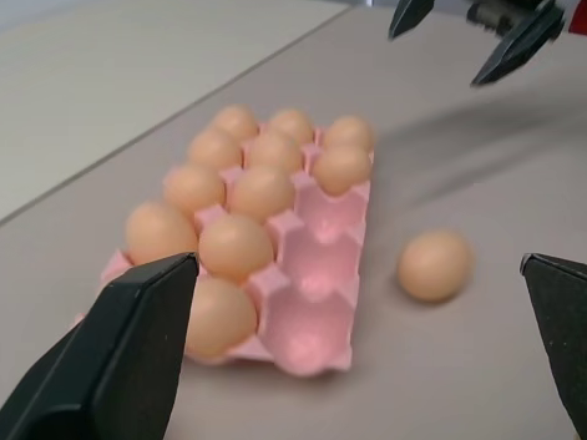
Which is the far one, the spot at (284,150) or the spot at (205,264)?
the spot at (284,150)
Which sits closer to the camera, the spot at (555,359) or the spot at (214,211), in this frame?
I'd say the spot at (555,359).
Who is nearer to the camera, the spot at (586,246) or the spot at (458,155)?
Pretty sure it's the spot at (586,246).
Estimate the distance from the camera to the spot at (572,246). Use millimetres.
Roughly 311 mm.
For the log: distance between the spot at (214,211) and the spot at (555,359), in millimetres?
Roughly 228 mm in a straight line.
Calculate the distance from the spot at (458,155) to the spot at (284,150). Use millimetres.
Roughly 156 mm in a straight line.
